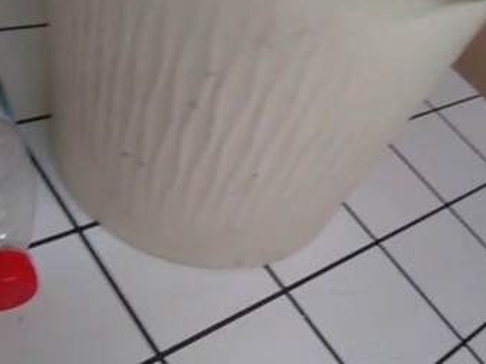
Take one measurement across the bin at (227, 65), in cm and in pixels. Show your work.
True span ~ 21.4 cm
Edges: (52, 72), (447, 72)
Apparent span = 447 - 52 = 395 px
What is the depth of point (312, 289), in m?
0.40
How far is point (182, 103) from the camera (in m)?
0.27
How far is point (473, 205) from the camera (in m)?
0.53
